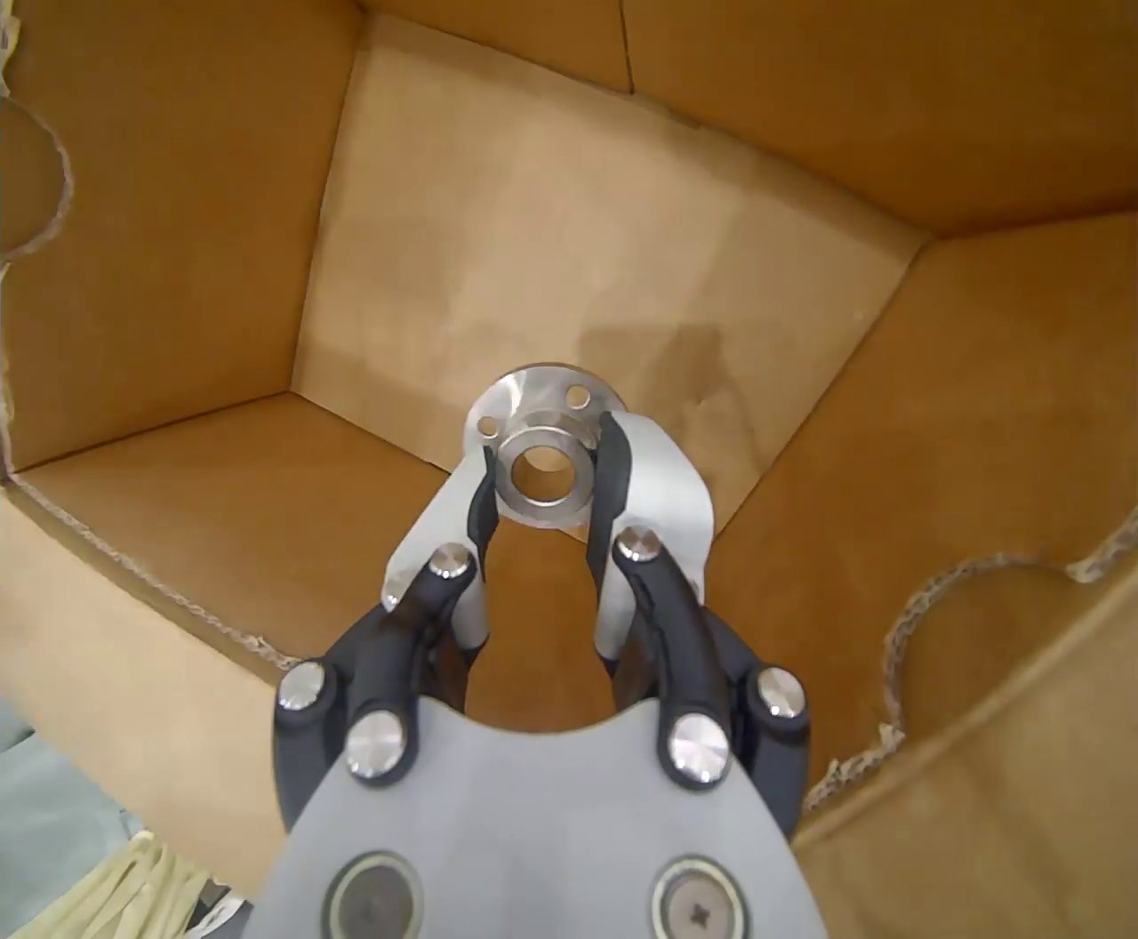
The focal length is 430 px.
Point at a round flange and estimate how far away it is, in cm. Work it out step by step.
Pixel: (539, 405)
Endpoints: (511, 517), (562, 365)
Apparent size = √((562 - 511)² + (517 - 365)²) = 160 px
Real size ≈ 4.9 cm
Depth = focal length × real size / apparent size = 430 × 4.9 / 160 = 13.2 cm
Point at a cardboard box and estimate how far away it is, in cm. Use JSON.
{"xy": [282, 233], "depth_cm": 22.1}
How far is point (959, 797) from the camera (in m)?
0.082
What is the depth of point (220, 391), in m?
0.232
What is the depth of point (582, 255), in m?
0.213
